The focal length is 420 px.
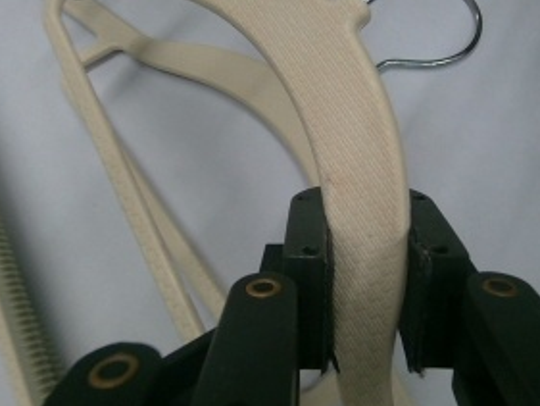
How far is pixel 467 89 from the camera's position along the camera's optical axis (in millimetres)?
145

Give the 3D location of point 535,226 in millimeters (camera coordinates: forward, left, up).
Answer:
(126, -86, -8)

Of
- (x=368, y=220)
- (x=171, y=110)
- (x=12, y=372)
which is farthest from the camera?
(x=171, y=110)

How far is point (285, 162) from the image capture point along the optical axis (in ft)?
0.470

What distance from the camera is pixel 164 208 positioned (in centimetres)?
14.3

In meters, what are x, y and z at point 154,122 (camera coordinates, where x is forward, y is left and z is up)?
(0.154, 0.041, 0.029)

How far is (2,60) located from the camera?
17.1cm

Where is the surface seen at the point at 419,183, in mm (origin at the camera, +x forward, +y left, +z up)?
(136, -50, 6)

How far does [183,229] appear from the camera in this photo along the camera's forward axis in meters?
0.139

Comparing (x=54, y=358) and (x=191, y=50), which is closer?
(x=54, y=358)

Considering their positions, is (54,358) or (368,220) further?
(54,358)

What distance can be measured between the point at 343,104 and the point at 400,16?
0.109 m

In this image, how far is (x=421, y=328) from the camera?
66 millimetres

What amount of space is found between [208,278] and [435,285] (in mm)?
80

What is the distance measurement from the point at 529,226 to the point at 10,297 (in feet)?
0.541

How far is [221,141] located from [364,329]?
9.3cm

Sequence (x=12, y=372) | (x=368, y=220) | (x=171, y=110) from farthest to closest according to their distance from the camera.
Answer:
(x=171, y=110) → (x=12, y=372) → (x=368, y=220)

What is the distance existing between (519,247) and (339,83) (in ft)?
0.298

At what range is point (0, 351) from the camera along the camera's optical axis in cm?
13.1

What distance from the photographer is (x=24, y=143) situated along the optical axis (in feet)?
0.514

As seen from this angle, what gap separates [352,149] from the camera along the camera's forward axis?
74 millimetres
